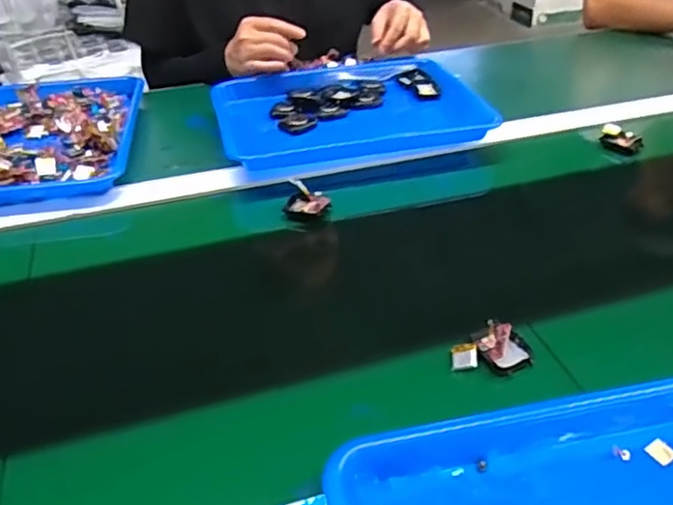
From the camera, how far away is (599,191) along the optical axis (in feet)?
4.80

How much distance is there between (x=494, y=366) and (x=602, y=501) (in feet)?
0.40

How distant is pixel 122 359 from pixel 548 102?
41.31 inches

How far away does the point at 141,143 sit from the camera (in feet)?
2.69

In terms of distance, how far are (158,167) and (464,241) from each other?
112.3 cm

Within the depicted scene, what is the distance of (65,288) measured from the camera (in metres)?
1.25

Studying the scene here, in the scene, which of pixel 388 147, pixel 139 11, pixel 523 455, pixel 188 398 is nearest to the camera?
pixel 523 455

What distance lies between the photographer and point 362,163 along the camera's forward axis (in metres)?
0.75

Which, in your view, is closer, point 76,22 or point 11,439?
point 11,439

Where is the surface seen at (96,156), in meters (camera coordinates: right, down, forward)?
(-0.272, -0.109, 0.700)

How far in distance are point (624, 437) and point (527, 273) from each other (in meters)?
1.26

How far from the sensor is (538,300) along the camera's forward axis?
167.3 cm

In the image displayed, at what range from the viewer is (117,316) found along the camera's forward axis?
1.31 meters

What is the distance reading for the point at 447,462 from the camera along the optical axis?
1.329 ft

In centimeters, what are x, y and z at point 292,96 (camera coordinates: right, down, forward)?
(-5.9, -20.9, 82.7)

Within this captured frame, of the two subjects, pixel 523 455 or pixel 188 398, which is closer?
pixel 523 455

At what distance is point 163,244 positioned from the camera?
0.69 meters

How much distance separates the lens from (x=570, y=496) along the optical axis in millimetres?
387

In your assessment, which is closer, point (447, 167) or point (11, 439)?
point (447, 167)

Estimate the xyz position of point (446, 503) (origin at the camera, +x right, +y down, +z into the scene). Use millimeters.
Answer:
(68, 156, 383)

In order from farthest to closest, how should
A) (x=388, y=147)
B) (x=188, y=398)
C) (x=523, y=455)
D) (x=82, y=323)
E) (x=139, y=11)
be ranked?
(x=188, y=398) > (x=82, y=323) > (x=139, y=11) > (x=388, y=147) > (x=523, y=455)

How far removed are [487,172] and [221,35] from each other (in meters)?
0.50

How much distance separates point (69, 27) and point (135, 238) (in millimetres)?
924
